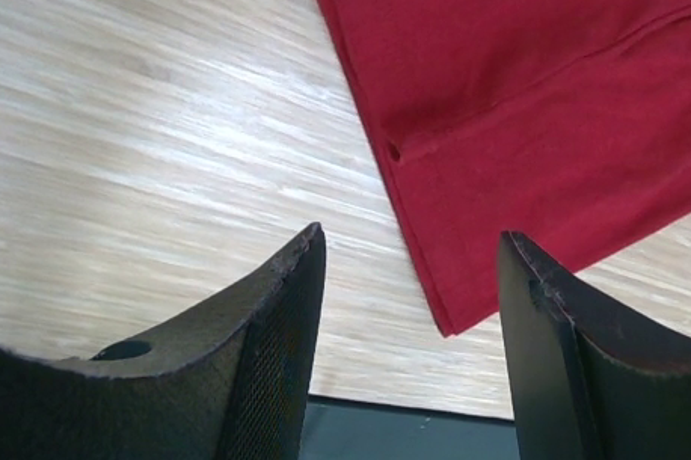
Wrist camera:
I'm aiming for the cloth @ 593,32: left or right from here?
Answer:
right
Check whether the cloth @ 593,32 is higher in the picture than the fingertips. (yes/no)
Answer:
Yes
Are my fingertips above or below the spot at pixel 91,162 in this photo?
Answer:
Below
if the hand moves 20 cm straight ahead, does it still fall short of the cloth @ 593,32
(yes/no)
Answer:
No
